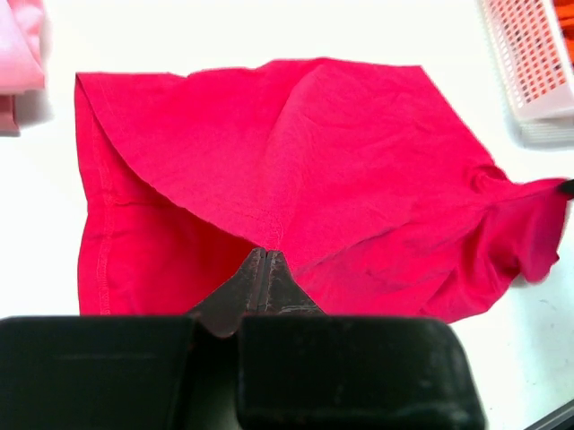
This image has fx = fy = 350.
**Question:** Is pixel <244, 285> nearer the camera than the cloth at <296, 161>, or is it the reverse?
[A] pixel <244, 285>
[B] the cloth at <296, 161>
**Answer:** [A]

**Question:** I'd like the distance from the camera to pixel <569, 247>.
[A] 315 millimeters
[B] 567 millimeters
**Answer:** [B]

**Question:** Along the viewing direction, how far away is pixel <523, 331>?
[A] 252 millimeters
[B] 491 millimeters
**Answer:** [B]

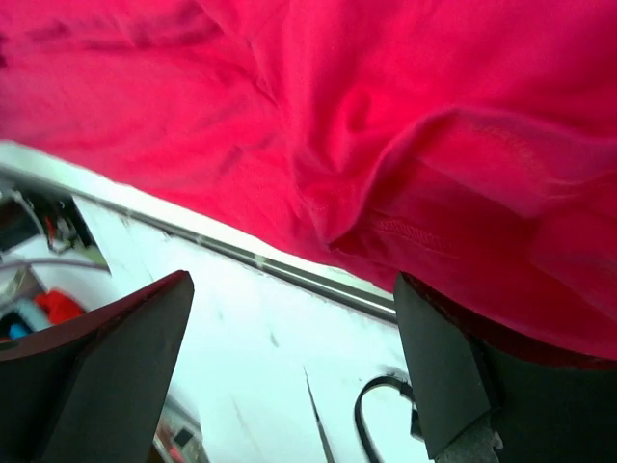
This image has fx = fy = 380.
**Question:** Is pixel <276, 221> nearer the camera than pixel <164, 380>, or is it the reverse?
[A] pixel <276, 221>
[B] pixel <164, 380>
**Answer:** [B]

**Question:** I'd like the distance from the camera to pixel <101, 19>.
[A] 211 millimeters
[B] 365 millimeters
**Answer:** [A]

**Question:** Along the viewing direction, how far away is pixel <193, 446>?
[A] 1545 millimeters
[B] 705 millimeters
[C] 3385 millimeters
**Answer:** [B]

